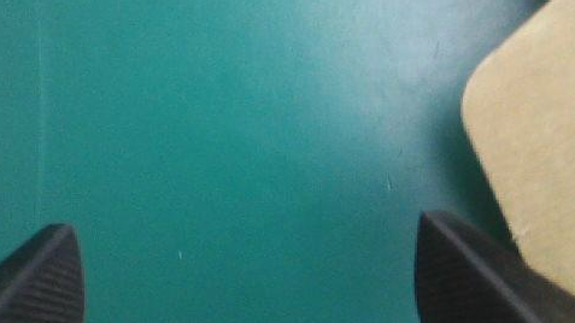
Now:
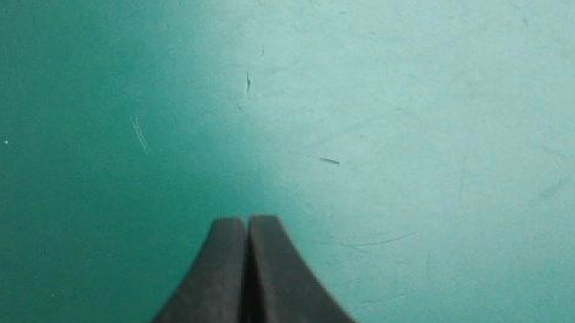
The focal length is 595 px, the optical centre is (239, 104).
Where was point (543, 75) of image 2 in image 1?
out of view
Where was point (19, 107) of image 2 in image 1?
[191, 228]
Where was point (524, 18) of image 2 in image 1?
out of view
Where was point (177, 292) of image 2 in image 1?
on the gripper
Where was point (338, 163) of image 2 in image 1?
hidden
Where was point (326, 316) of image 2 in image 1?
on the gripper
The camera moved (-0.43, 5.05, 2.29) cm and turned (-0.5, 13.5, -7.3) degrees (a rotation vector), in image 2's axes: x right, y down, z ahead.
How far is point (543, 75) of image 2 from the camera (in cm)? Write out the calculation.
In image 1: out of view, so can't triangulate
Depth by eye ≈ 27.2 cm
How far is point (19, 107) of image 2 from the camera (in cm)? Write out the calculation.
In image 1: (191, 228)
Lens distortion: small
Corrected for the turn = (191, 228) rotated by (0.5, -13.5, 7.3) degrees = (29, 212)
Shift in y = 212 - 107 = 105 px
Pixels from centre = 212 - 104 = 108 px
Depth = (focal length × move down - pixels from centre × move ahead) / shift = (595 × 5.05 - 108 × 2.29) / 105 = (3004.75 - 247.32) / 105 = 2757.43 / 105 = 26.3 cm
